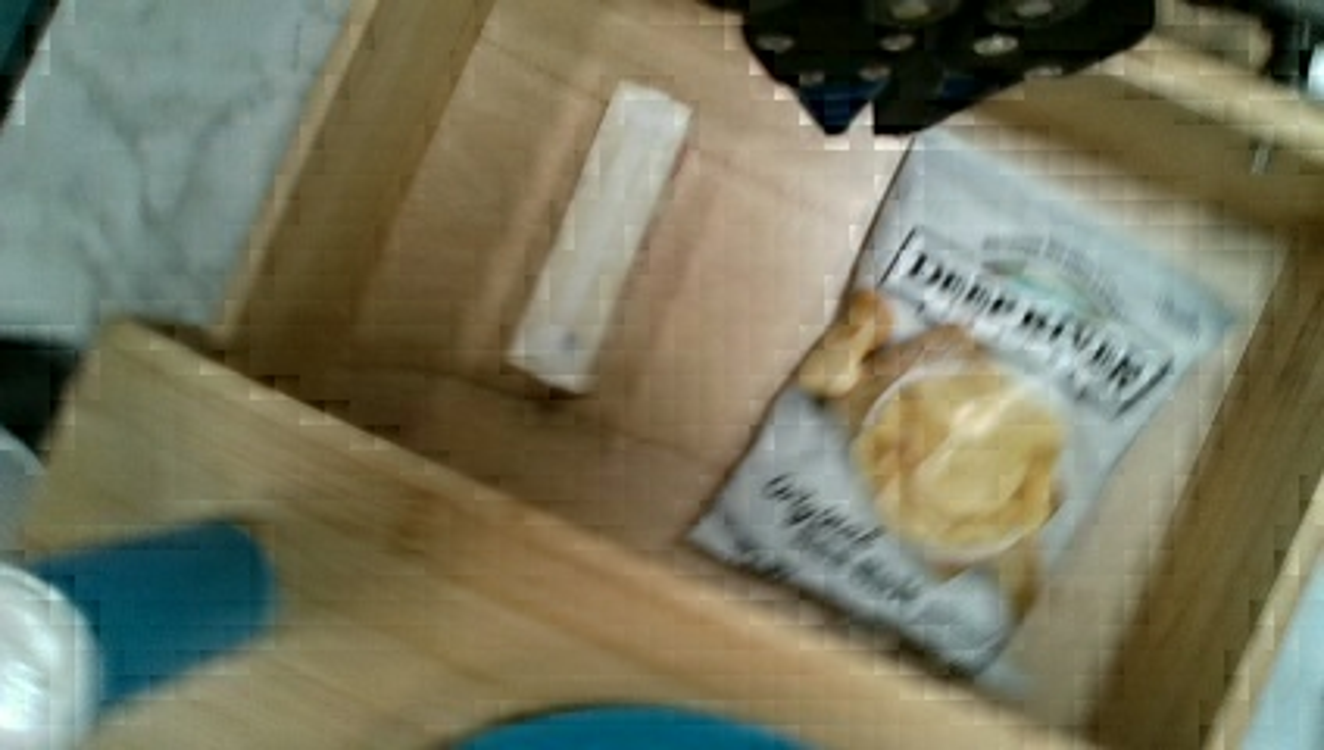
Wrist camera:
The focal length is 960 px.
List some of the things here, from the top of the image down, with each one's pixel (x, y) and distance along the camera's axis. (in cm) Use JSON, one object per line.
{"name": "white rectangular block", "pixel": [629, 167], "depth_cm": 35.9}
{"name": "chip bag", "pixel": [991, 354], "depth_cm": 34.0}
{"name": "wooden drawer", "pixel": [460, 545], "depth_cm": 29.1}

